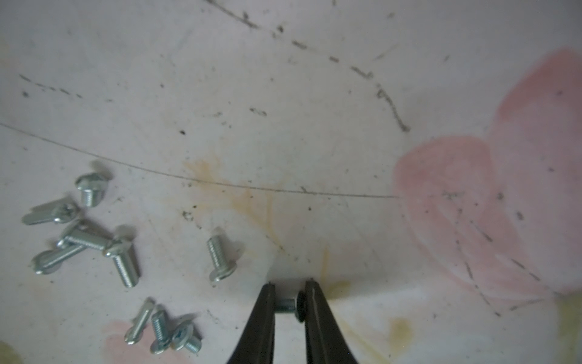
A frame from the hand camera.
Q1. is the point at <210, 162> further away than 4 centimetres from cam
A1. yes

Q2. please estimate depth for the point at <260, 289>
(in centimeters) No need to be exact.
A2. 10

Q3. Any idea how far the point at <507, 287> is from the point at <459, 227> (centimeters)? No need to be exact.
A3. 4

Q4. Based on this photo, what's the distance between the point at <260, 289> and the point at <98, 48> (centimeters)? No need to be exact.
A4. 11

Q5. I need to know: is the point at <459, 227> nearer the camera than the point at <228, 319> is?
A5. yes

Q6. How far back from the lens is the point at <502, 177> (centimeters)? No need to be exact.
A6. 8

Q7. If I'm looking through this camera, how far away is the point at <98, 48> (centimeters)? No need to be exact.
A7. 7

